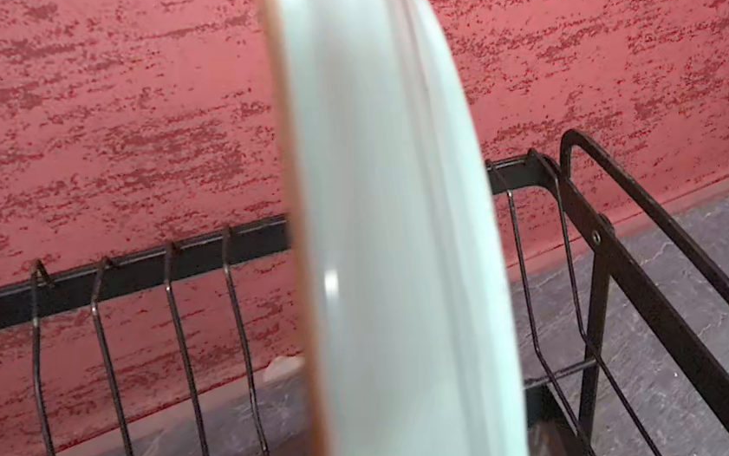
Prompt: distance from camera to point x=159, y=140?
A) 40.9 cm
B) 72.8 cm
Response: A)

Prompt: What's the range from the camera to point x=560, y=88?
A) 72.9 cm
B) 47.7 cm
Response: B)

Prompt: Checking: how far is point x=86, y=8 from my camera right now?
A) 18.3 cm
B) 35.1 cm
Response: B)

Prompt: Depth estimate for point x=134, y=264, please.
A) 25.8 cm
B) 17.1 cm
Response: A)

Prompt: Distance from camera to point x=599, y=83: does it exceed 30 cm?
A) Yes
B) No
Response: A)

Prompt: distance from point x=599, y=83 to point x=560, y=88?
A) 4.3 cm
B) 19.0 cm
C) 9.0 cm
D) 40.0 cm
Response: A)

